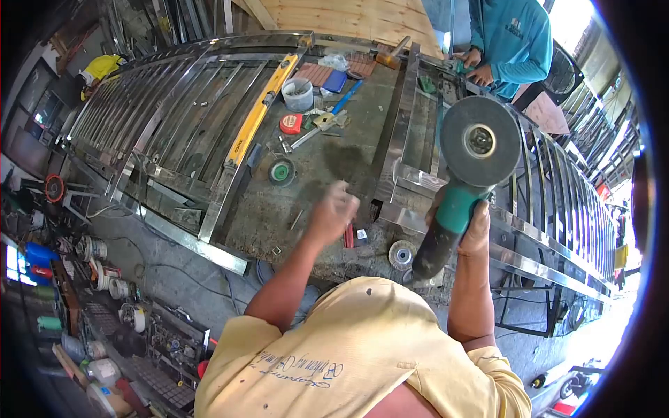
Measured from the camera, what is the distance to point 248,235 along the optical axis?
629mm

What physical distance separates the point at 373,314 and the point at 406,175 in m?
0.410

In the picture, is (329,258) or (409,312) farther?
(329,258)

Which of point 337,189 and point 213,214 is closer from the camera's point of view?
point 337,189

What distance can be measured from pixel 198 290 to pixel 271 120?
1.152 meters

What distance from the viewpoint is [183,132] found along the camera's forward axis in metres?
0.754

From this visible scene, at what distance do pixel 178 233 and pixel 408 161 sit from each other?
79.7 centimetres

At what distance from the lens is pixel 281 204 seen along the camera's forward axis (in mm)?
663

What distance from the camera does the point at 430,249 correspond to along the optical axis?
28.7cm

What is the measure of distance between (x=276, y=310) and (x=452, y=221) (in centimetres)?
33.5

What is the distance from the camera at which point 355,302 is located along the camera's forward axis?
1.108 feet

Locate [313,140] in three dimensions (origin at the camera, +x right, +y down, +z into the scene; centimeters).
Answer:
(-2.9, -20.6, 72.0)

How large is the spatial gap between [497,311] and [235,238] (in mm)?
1809

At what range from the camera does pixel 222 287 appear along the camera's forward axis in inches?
45.91

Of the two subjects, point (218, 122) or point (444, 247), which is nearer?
point (444, 247)

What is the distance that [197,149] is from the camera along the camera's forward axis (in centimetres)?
73.7

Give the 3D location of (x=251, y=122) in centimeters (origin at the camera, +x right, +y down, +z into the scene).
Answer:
(-23.7, -26.4, 66.3)

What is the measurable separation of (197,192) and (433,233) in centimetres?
68.8

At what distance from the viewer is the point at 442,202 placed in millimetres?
268

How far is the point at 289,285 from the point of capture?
0.373 meters

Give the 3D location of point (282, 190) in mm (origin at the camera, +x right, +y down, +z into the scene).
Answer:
(-126, -32, 673)

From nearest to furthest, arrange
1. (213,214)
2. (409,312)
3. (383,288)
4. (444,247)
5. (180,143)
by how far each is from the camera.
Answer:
1. (444,247)
2. (409,312)
3. (383,288)
4. (213,214)
5. (180,143)

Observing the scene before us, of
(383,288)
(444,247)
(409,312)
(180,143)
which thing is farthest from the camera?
(180,143)
